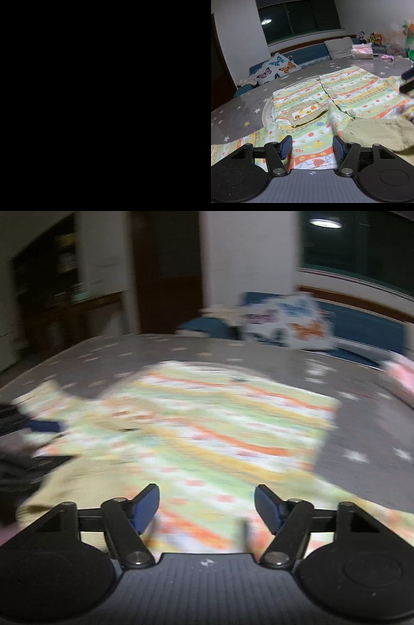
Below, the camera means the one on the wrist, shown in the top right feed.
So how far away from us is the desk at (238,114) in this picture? 0.35 meters.
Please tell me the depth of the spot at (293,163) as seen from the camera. 0.14 meters.
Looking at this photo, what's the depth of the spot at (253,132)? 0.22 meters.
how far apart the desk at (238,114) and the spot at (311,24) 2.92 meters.
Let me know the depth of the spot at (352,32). 2.47 meters.
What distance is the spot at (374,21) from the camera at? 1.73 meters.
